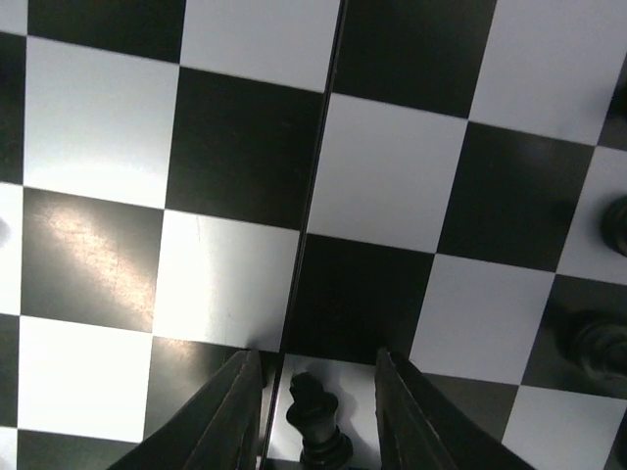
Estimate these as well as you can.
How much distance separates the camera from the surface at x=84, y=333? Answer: 0.093m
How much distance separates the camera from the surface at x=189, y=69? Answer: 0.081m
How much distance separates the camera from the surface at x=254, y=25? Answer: 0.080m
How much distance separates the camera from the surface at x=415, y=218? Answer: 0.090m
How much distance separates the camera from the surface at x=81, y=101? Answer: 0.082m
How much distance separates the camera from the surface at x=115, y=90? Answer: 0.082m
